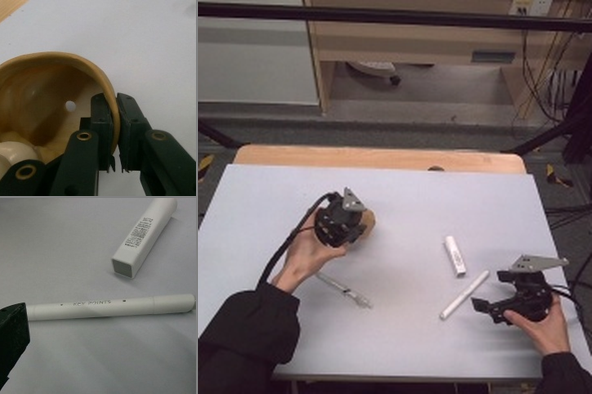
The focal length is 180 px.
Operator: Could you work out the distance between the point at (30, 23) and the point at (86, 47), in centimeters? Return JSON.
Robot: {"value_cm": 10.1}
Operator: Measure how much further back the point at (30, 23) is relative to the point at (111, 109). [centimeters] Return JSON.
Robot: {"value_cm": 16.5}
Operator: Find the distance between the point at (24, 116) and the camera. [centimeters] Return JSON.
Robot: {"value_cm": 15.1}
Operator: is the camera less than 10 centimetres away from the point at (135, 15)
Return JSON.
Robot: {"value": false}
Operator: How far does the camera sit from the point at (195, 11), in centimeters? Return JSON.
Robot: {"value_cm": 22.8}
